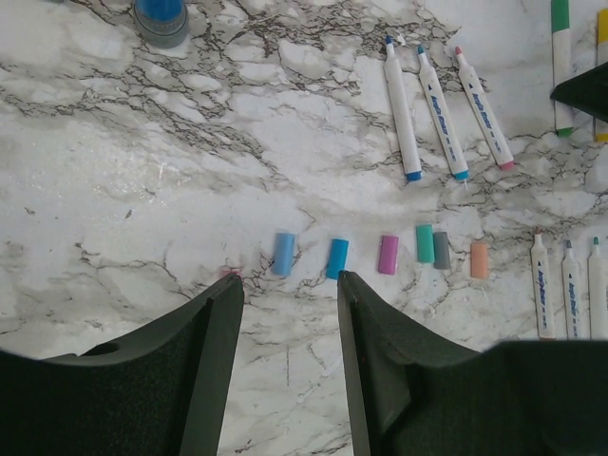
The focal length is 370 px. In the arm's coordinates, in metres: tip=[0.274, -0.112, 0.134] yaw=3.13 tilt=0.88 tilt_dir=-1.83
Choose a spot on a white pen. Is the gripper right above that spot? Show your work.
White pen: pixel (393, 71)
Going straight down, the gripper lands at: (246, 253)
Gap right in the picture ≈ 0.111 m
Gap up in the picture ≈ 0.137 m
Picture right, in the arm's axes = (cos(yaw), sin(yaw)) = (cos(3.13), sin(3.13)) = (-1.000, 0.012)
Picture up, in the arm's axes = (-sin(yaw), cos(yaw)) = (-0.012, -1.000)
Move = gap right * picture right + gap up * picture up = 0.111 * (-1.000, 0.012) + 0.137 * (-0.012, -1.000) = (-0.113, -0.136) m
Goal = tip + move = (0.274, -0.112) + (-0.113, -0.136) = (0.161, -0.248) m
Length of the move = sqrt((-0.113)^2 + (-0.136)^2) = 0.177 m
Lined up (within 0.02 m)? 0.177 >= 0.02, so no
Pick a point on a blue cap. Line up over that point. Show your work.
Blue cap: pixel (338, 252)
Going straight down, the gripper lands at: (246, 253)
Gap right in the picture ≈ 0.068 m
Gap up in the picture ≈ 0.000 m
Picture right, in the arm's axes = (cos(yaw), sin(yaw)) = (cos(3.13), sin(3.13)) = (-1.000, 0.012)
Picture up, in the arm's axes = (-sin(yaw), cos(yaw)) = (-0.012, -1.000)
Move = gap right * picture right + gap up * picture up = 0.068 * (-1.000, 0.012) + 0.000 * (-0.012, -1.000) = (-0.068, 0.001) m
Goal = tip + move = (0.274, -0.112) + (-0.068, 0.001) = (0.206, -0.111) m
Length of the move = sqrt((-0.068)^2 + 0.001^2) = 0.068 m
Lined up before the move (within 0.02 m)? 0.068 >= 0.02, so no
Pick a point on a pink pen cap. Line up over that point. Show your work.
Pink pen cap: pixel (389, 247)
Going straight down, the gripper lands at: (246, 253)
Gap right in the picture ≈ 0.111 m
Gap up in the picture ≈ 0.002 m
Picture right, in the arm's axes = (cos(yaw), sin(yaw)) = (cos(3.13), sin(3.13)) = (-1.000, 0.012)
Picture up, in the arm's axes = (-sin(yaw), cos(yaw)) = (-0.012, -1.000)
Move = gap right * picture right + gap up * picture up = 0.111 * (-1.000, 0.012) + 0.002 * (-0.012, -1.000) = (-0.111, -0.001) m
Goal = tip + move = (0.274, -0.112) + (-0.111, -0.001) = (0.163, -0.113) m
Length of the move = sqrt((-0.111)^2 + (-0.001)^2) = 0.111 m
Lined up before the move (within 0.02 m)? 0.111 >= 0.02, so no
